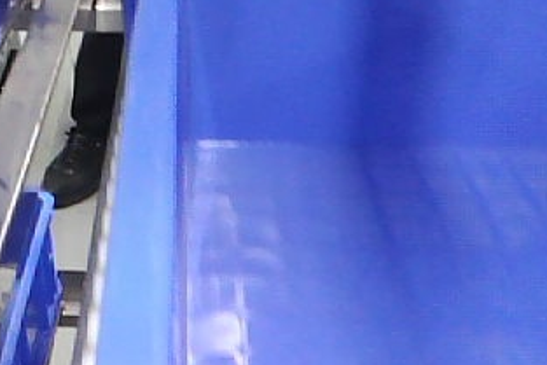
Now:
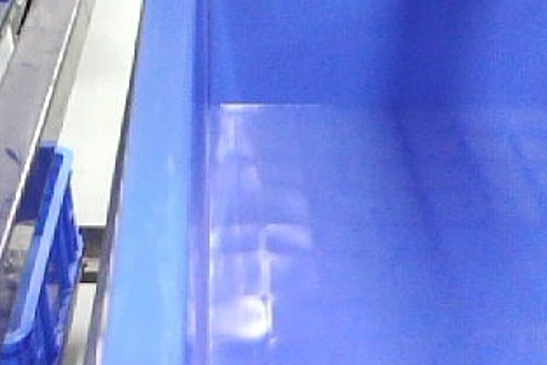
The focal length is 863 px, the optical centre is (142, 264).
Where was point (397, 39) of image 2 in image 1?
[361, 83]
